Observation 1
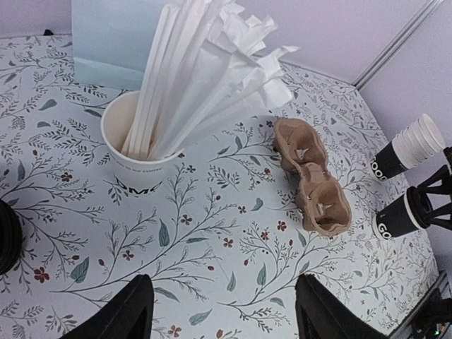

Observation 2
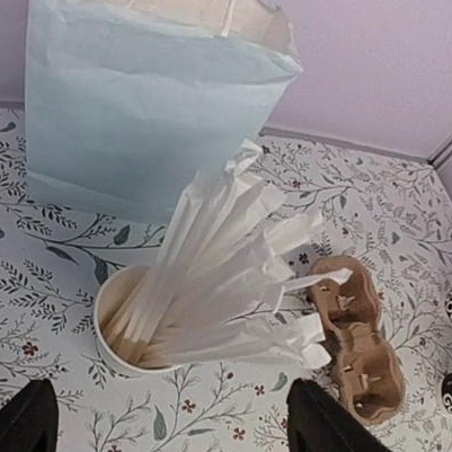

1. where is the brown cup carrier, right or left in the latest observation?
right
